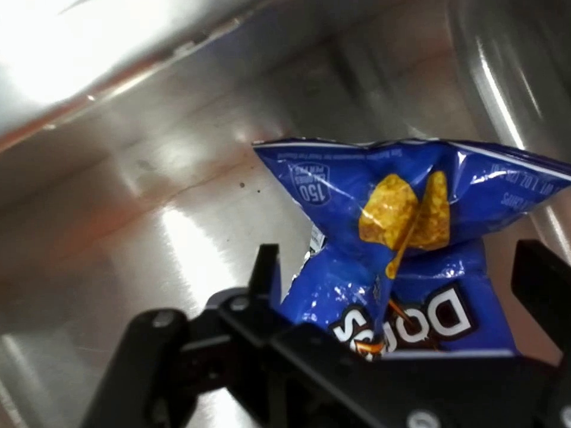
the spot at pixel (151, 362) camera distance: 0.096 m
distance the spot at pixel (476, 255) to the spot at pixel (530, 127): 0.068 m
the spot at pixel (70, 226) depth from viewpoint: 0.250 m
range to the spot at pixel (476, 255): 0.194 m
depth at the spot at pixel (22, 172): 0.181 m
